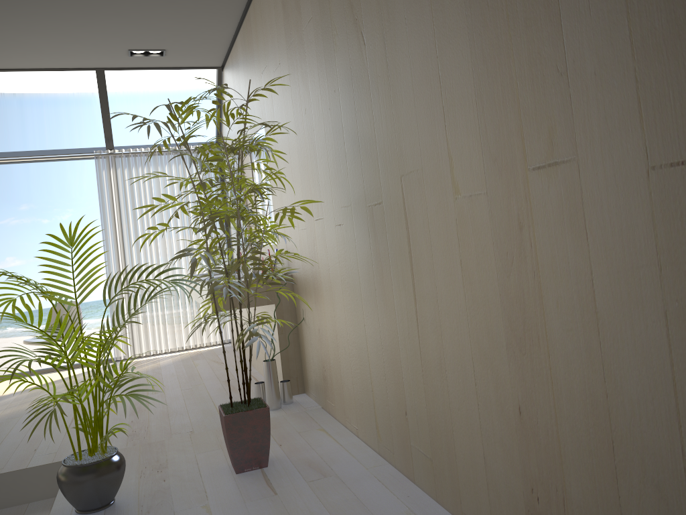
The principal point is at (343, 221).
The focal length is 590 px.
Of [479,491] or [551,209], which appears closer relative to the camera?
[551,209]

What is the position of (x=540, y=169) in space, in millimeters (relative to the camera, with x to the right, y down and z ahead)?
(468, -124, 1403)

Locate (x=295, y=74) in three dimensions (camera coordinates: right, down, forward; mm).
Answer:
(-265, -826, 3332)

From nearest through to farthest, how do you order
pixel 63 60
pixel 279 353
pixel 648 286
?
1. pixel 648 286
2. pixel 279 353
3. pixel 63 60

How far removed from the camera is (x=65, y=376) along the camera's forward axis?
5.41m

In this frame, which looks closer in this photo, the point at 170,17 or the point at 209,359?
the point at 170,17

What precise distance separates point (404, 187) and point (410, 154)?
0.44 ft

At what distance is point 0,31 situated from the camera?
436 cm

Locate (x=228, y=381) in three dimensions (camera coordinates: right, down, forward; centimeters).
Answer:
(-51, 71, 264)

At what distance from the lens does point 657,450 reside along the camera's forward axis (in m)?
1.15

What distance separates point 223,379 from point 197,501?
2.24 m

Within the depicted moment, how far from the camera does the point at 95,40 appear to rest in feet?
15.5

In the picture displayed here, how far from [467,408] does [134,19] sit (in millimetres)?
3818

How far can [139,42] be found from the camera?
488cm

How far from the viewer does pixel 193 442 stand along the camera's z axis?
3094 mm

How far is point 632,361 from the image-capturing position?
3.91 ft

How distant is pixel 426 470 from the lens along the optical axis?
2.18 metres

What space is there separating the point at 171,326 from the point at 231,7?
10.6 feet

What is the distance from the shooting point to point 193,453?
2.92m

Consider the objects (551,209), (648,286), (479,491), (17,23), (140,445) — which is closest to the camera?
(648,286)

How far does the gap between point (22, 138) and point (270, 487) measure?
15112 mm

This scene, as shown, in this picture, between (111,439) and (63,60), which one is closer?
(111,439)

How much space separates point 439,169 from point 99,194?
15.8 feet
